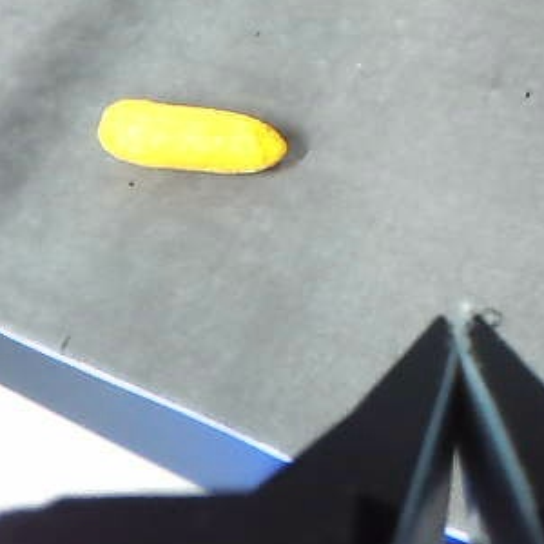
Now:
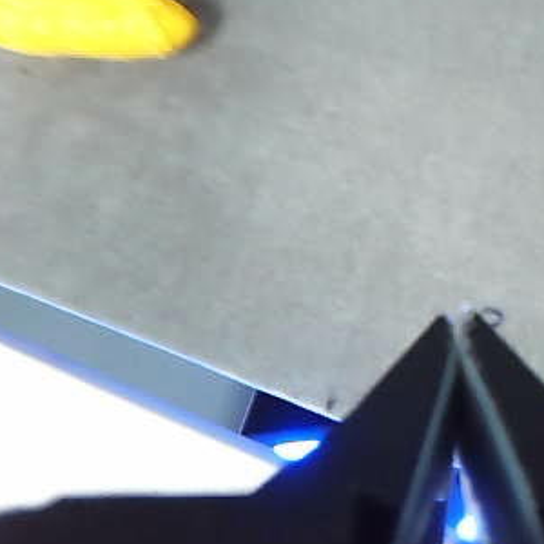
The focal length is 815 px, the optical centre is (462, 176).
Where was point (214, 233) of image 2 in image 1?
[275, 320]
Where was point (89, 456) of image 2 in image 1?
hidden
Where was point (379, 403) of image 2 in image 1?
on the gripper
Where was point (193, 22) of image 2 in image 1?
[284, 148]
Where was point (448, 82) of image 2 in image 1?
[491, 205]
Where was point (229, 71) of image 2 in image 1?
[306, 189]
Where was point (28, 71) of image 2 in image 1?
[133, 182]
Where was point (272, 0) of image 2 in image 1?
[350, 137]
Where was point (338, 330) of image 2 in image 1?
hidden
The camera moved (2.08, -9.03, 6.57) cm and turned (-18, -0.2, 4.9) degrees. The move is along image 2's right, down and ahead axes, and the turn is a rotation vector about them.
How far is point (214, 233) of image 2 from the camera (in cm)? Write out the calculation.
Match in image 1: (275, 320)
Lens distortion: small
Without the rotation = (275, 320) rotated by (18, 0.2, -4.9) degrees = (282, 77)
Parallax in y = 77 - 233 = -156 px
Pixels from centre = 77 - 176 = -99 px
Depth = (focal length * move down - pixels from centre * move ahead) / parallax = (815 * (-9.03) - (-99) * 6.57) / (-156) = (-7359.45 - (-650.43)) / (-156) = -6709.02 / (-156) = 43.0 cm
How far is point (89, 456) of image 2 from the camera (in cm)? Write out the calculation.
Match in image 1: hidden, so can't triangulate
Depth: about 43.7 cm
